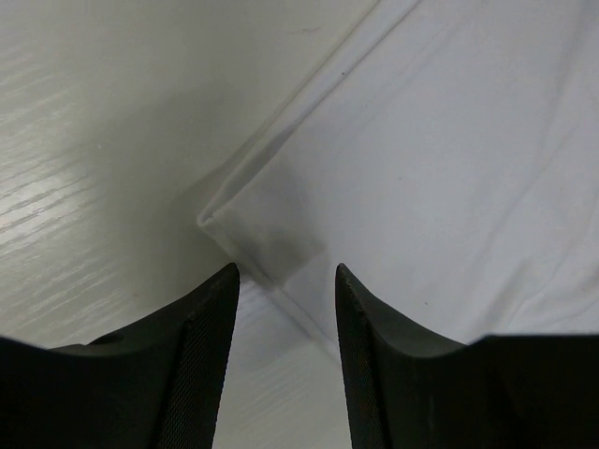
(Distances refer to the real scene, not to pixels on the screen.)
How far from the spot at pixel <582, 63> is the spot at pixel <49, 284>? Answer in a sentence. It comes to 266 mm.
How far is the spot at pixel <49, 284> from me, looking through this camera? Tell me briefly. Approximately 125 mm.
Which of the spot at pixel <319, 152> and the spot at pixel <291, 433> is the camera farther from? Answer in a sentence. The spot at pixel <291, 433> lies farther out.
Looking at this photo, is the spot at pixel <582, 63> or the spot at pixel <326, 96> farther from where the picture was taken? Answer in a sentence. The farther one is the spot at pixel <582, 63>.
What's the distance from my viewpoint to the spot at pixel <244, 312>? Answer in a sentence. The depth is 157 mm.
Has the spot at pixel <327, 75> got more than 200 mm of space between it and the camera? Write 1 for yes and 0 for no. 0
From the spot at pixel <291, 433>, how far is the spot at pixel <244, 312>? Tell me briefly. 77 mm
